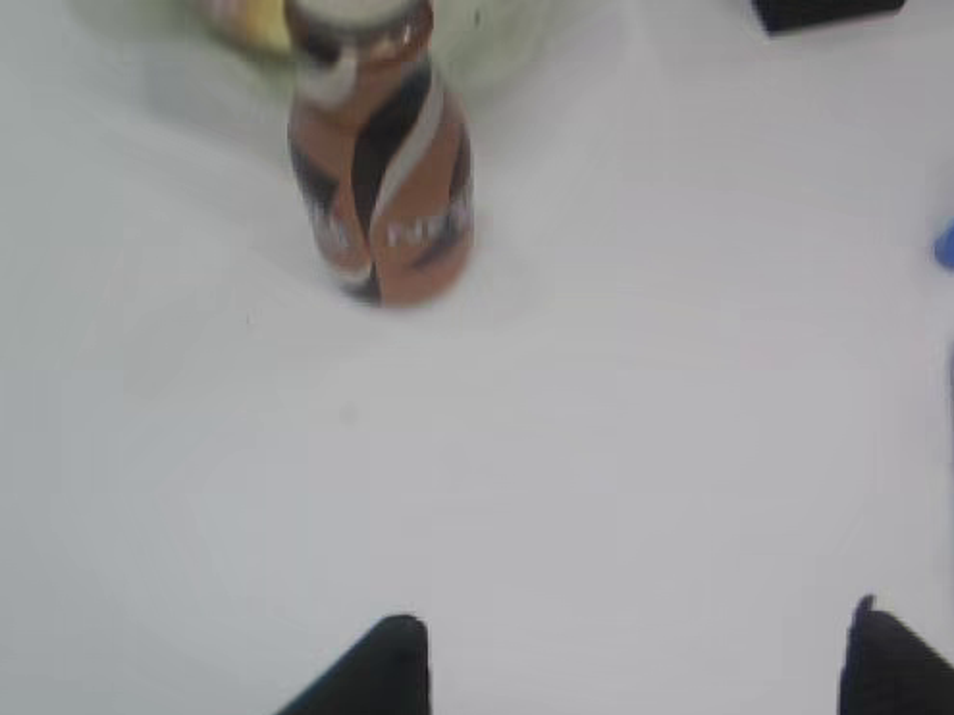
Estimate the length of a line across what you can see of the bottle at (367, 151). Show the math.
Real span ≈ 5.4 cm
Endpoints: (292, 153), (469, 150)
Span in the image = √((469 - 292)² + (153 - 150)²) = 177 px
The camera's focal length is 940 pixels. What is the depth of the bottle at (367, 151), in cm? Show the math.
Depth = focal length · real span / span in the image = 940 · 5.4 / 177 = 28.7 cm
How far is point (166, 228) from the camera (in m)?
0.370
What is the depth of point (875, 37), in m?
0.454
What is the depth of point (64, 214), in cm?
36.6
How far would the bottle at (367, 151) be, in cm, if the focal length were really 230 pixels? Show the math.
Depth = focal length · real span / span in the image = 230 · 5.4 / 177 = 7.0 cm
